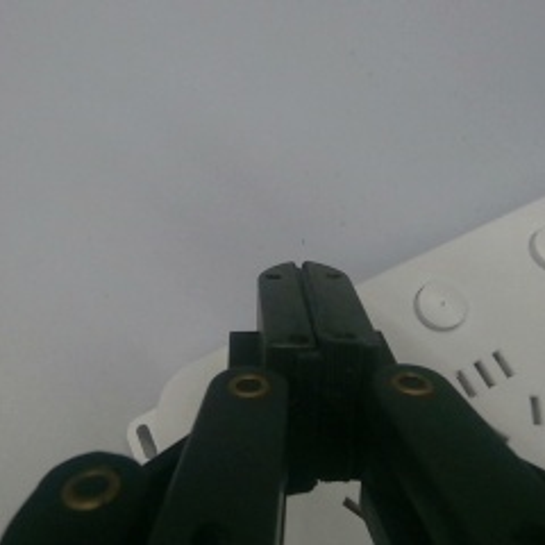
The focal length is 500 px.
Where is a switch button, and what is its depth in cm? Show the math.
Position in the image: (441, 305)
Edge pixels: (414, 306), (466, 306)
Apparent span = 466 - 414 = 52 px
True span ≈ 1.5 cm
Distance from the camera = focal length * true span / apparent span = 500 * 1.5 / 52 = 14.4 cm
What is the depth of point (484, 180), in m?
0.197
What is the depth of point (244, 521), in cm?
4.9
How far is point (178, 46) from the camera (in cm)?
22.7
